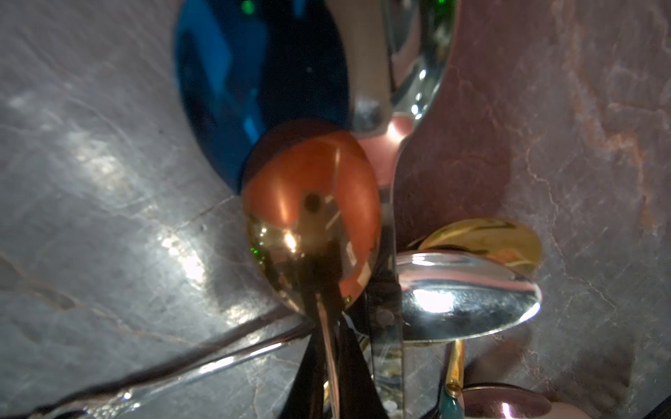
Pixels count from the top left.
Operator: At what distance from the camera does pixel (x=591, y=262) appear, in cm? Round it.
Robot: 13 cm
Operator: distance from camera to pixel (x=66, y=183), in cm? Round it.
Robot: 6 cm
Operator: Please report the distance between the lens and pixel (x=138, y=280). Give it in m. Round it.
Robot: 0.07 m
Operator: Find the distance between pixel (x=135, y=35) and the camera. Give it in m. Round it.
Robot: 0.06 m
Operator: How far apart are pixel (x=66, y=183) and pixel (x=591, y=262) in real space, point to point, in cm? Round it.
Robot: 23 cm
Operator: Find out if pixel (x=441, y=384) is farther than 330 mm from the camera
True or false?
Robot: false
